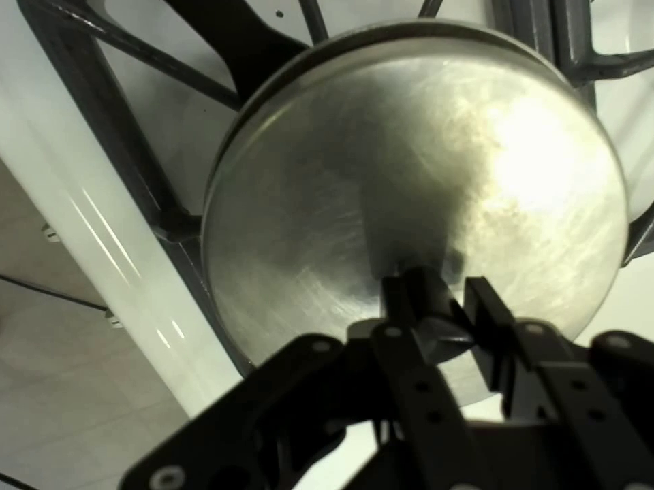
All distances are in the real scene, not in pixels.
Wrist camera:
Operator: Can you estimate how far the spot at pixel (209, 108) is from the spot at pixel (395, 173)? A rough figure will do. Write numbers in words.
Robot: fifteen centimetres
Operator: I need to know which is nearer the camera, the lid at (318, 197) or the spot at pixel (209, 108).
Robot: the lid at (318, 197)
Operator: In this picture, how far from the camera is the spot at pixel (117, 205)? A rough figure will do. Write numbers in words.
Robot: twenty-seven centimetres
Operator: Work out which of the spot at pixel (5, 443) and the spot at pixel (347, 101) is closer to the camera.
Robot: the spot at pixel (347, 101)
Operator: Of the spot at pixel (31, 41) and the spot at pixel (395, 173), which is a longer way from the camera?
Robot: the spot at pixel (31, 41)
Operator: From this vantage point, how far off is the spot at pixel (543, 24)? A rough figure will do. Write numbers in words.
Robot: twenty-four centimetres
Operator: need distance the spot at pixel (31, 41) to the lid at (318, 197)
A rough figure will do. Write numbers in words.
Robot: seventeen centimetres
